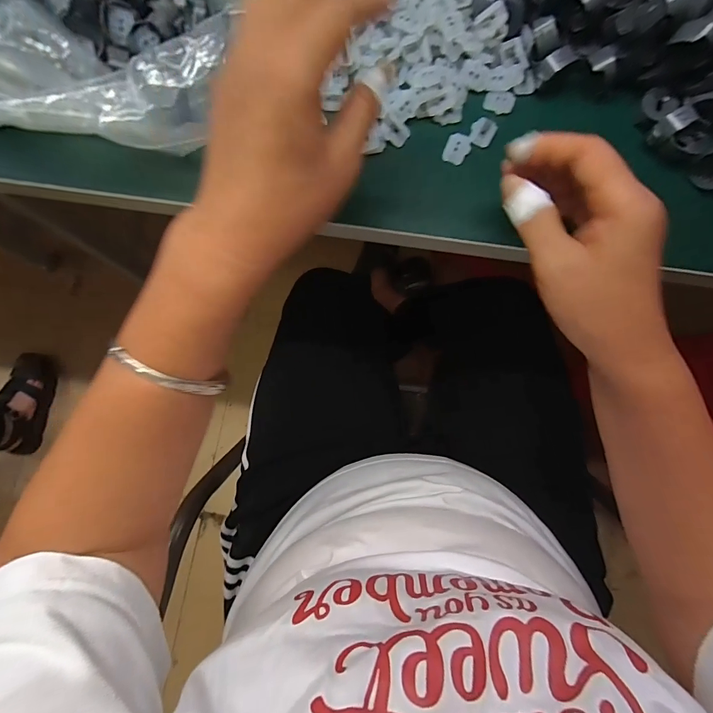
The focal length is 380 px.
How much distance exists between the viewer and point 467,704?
184mm

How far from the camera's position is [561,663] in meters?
0.202

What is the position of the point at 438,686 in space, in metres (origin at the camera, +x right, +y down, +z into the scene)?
(0.040, 0.162, 0.184)

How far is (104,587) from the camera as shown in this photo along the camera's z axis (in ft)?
0.639

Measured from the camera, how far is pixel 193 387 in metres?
0.203

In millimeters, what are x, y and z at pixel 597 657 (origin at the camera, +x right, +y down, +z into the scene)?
(130, 163, 203)

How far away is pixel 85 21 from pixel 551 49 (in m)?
0.355

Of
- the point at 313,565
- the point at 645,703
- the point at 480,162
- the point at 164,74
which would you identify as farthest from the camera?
the point at 313,565

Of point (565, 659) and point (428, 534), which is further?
point (428, 534)

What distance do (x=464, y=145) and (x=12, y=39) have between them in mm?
286

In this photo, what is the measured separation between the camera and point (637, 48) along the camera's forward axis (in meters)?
0.272

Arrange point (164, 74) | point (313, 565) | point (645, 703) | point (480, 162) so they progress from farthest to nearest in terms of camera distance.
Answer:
point (313, 565)
point (480, 162)
point (164, 74)
point (645, 703)

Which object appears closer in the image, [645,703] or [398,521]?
[645,703]

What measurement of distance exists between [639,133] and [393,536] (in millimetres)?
376

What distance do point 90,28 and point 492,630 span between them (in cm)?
50.6

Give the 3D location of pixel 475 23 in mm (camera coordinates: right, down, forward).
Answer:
(89, -249, 281)

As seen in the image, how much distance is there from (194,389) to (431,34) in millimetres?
313

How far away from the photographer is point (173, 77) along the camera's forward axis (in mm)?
227

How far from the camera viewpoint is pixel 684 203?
294 mm

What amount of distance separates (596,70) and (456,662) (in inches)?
15.72

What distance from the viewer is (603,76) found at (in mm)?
277

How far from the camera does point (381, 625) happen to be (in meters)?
0.217

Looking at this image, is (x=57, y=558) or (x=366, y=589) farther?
(x=366, y=589)
